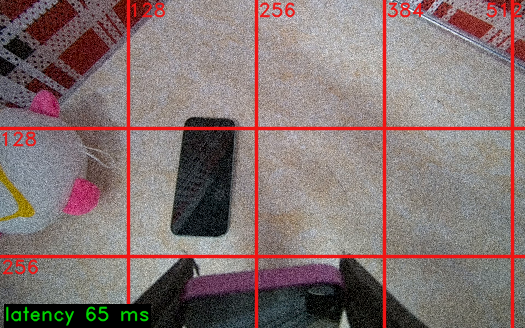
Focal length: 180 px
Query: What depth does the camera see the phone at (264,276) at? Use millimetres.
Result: 76 millimeters
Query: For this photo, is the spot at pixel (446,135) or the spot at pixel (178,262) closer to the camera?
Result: the spot at pixel (178,262)
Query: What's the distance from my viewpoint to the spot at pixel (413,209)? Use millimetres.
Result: 250 millimeters
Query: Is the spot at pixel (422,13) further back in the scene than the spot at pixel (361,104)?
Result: yes
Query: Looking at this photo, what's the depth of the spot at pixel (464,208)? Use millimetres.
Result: 253 millimeters
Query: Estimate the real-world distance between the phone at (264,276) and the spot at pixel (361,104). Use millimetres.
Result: 288 millimeters
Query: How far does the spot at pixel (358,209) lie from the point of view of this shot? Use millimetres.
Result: 247 millimeters
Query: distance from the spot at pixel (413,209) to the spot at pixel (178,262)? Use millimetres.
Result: 289 millimeters
